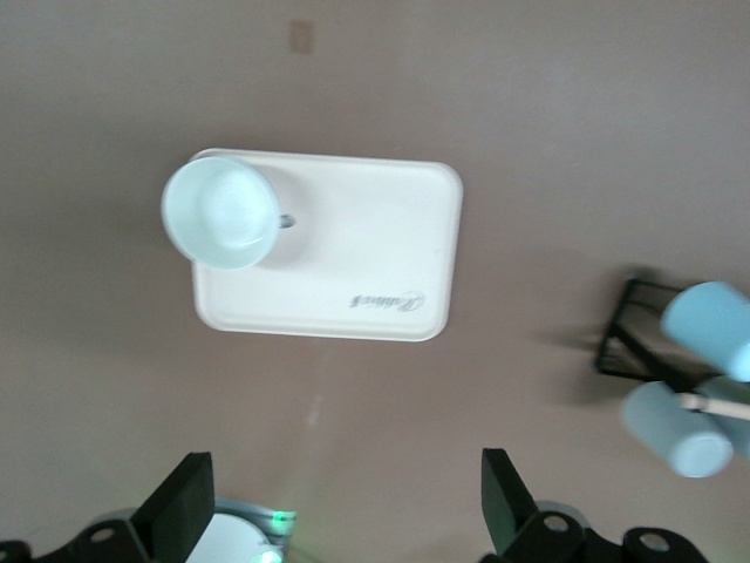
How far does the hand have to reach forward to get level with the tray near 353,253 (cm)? 38.2
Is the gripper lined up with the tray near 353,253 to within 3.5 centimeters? no
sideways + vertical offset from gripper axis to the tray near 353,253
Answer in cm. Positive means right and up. [-2.0, 6.8]
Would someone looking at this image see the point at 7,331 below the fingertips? no
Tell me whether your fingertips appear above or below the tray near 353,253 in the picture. below
